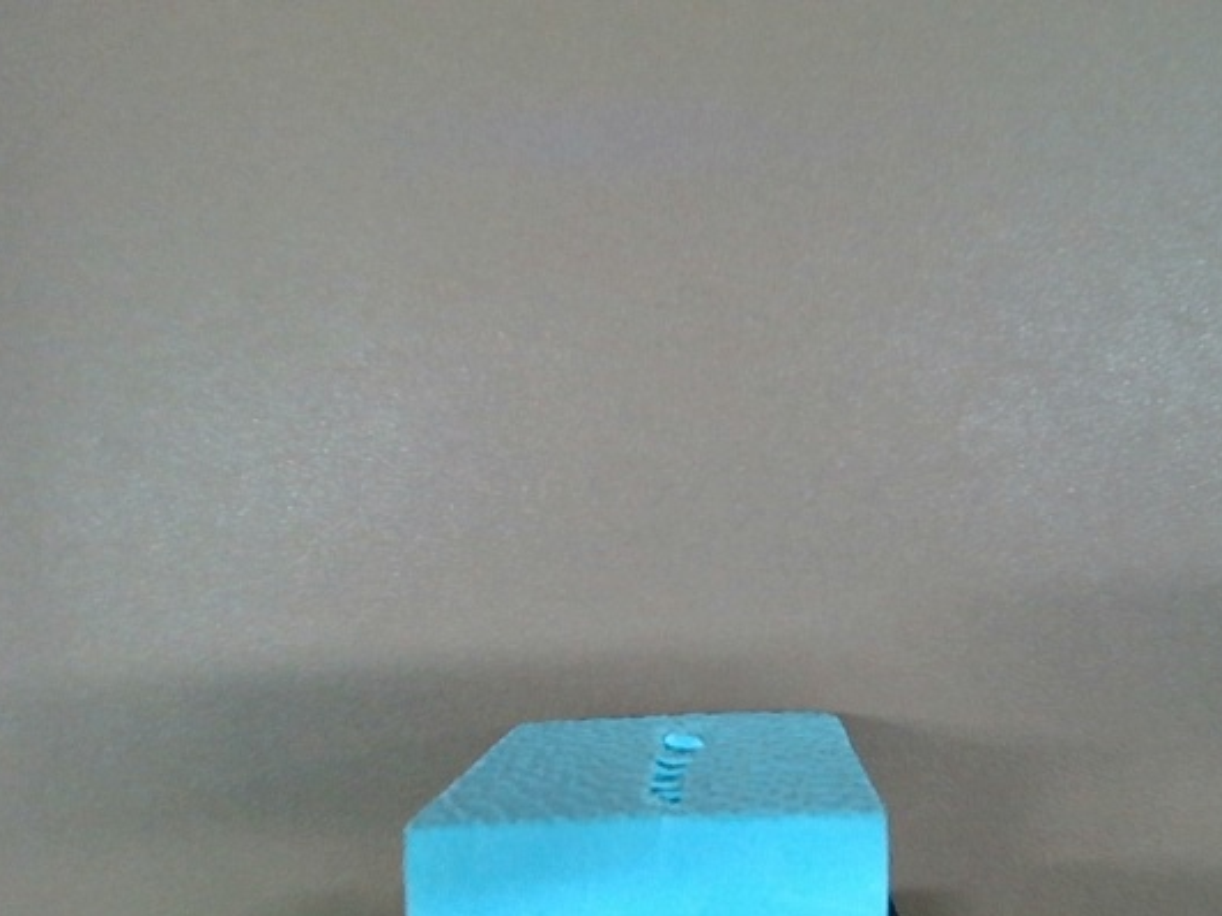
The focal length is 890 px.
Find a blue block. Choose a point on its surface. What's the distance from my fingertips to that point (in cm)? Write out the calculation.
Where the fingertips would meet: at (676, 880), depth ≈ 16.4 cm
Blue block: at (650, 896), depth ≈ 9.8 cm
Ahead = object depth − fingertip depth = 9.8 − 16.4 = -6.6 cm
Right of the fingertips ≈ 0.1 cm
Down from the fingertips ≈ -2.2 cm
Total distance = √(ahead² + right² + down²) = √((-6.6)² + 0.1² + (-2.2)²) = 7.0 cm
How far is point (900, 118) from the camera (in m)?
0.163
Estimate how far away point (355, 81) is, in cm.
17.2
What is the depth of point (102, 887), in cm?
17.9
